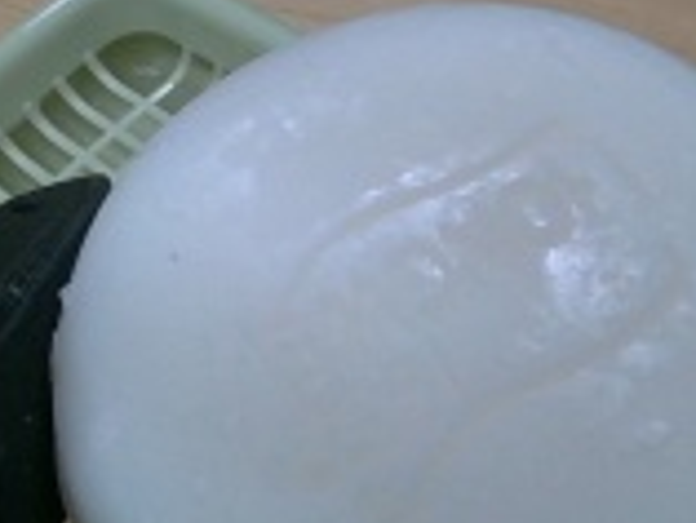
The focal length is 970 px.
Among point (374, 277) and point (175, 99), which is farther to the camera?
point (175, 99)

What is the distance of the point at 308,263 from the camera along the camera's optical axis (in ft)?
0.235

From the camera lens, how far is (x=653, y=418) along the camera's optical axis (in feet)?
0.217

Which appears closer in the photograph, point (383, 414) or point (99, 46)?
point (383, 414)

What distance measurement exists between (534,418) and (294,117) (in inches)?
1.20

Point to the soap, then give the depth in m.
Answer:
(480, 383), 0.067 m

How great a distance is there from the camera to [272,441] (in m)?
0.068

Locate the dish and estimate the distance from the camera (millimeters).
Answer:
(55,126), 205 millimeters

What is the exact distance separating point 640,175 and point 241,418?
0.114ft

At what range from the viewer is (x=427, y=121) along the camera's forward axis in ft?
0.247

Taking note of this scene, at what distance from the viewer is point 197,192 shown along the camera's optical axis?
7.7 centimetres

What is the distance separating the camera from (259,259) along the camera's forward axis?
73mm

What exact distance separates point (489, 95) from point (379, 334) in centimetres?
2.2

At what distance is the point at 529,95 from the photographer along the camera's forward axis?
7.6 cm

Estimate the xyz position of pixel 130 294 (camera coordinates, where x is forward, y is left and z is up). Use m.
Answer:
(0.074, 0.017, -0.002)

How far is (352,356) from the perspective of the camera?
0.069 m

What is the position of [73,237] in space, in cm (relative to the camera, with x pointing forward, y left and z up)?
(8.5, 2.4, 0.2)
